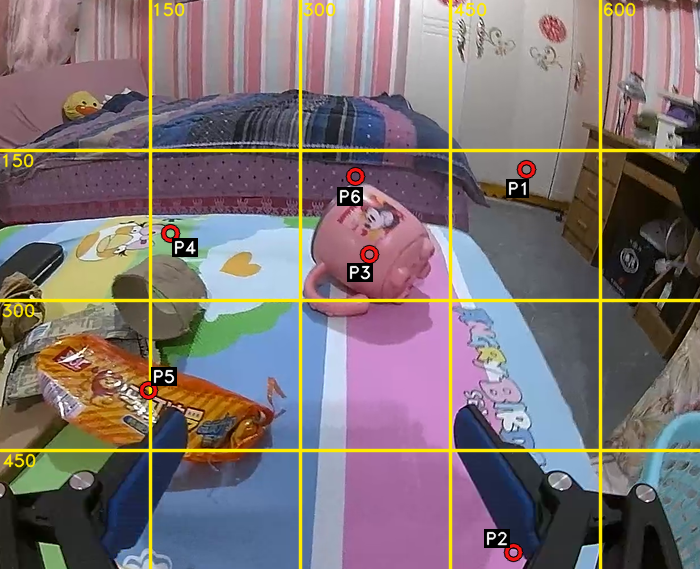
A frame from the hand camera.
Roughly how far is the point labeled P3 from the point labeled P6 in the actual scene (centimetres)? Looks like 77.0 cm.
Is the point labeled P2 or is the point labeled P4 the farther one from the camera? I think the point labeled P4.
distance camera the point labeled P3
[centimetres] About 23.9 cm.
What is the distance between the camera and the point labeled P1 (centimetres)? I'd say 222.8 cm.
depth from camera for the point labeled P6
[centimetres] Maybe 95.5 cm.
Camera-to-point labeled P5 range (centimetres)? 16.0 cm, roughly.
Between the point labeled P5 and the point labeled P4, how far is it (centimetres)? Looks like 21.3 cm.
